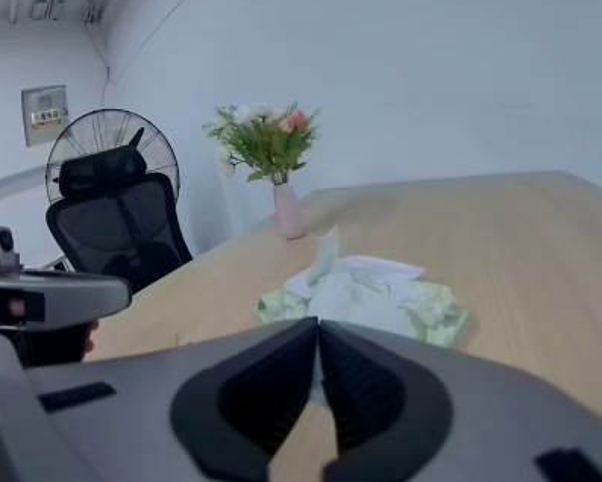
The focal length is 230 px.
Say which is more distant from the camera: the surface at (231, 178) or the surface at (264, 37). surface at (231, 178)
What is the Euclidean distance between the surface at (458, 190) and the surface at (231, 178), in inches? 45.2
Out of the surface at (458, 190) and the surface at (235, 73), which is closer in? surface at (458, 190)
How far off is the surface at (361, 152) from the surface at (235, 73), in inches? 30.8
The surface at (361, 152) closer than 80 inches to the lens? Yes.
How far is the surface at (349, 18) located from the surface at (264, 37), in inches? 16.5
